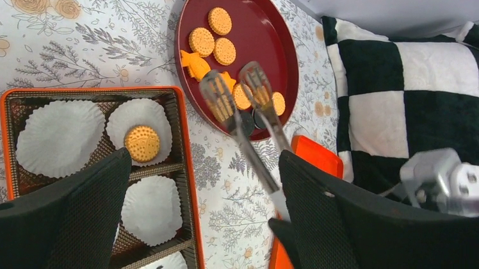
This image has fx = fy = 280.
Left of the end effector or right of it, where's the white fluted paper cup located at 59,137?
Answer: Left.
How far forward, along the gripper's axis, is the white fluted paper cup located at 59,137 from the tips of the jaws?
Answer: 4.1 in.
